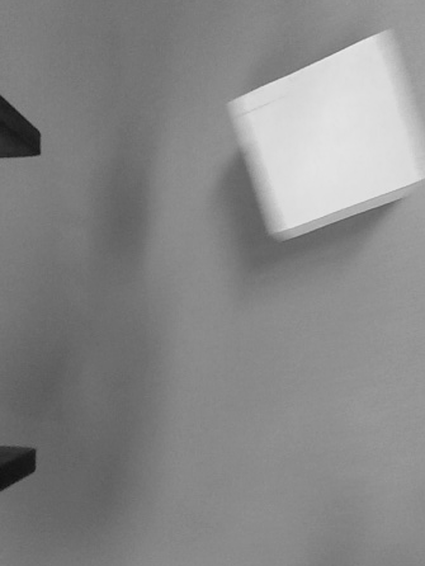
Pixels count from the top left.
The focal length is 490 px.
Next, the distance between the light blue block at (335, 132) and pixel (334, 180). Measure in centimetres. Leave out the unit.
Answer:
1.8
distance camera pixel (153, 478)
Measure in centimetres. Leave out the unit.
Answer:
28.3
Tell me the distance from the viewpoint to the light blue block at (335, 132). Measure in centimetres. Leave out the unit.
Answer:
20.1
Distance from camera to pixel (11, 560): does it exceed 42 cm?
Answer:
no
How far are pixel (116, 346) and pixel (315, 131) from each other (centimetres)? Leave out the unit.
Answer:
16.0
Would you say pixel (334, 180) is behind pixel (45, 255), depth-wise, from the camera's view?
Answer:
no
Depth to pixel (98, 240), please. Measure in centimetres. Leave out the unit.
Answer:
28.6
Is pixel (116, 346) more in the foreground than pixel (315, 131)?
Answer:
no
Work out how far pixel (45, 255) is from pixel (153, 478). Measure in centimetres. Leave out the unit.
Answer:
14.7
